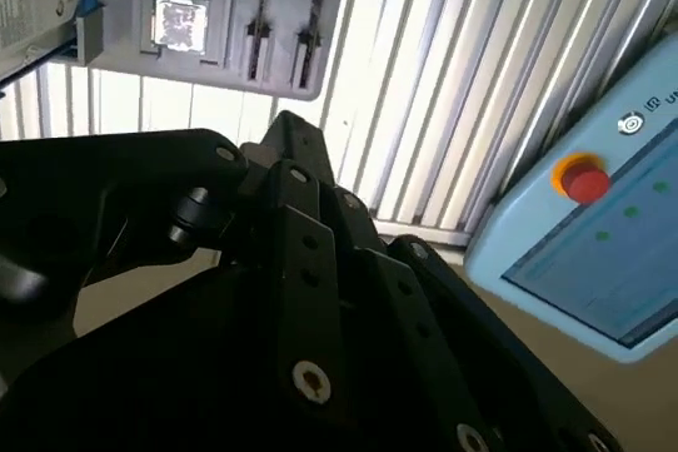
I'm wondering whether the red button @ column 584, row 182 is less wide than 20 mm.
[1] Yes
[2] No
[2]
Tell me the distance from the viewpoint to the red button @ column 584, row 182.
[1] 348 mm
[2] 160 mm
[1]
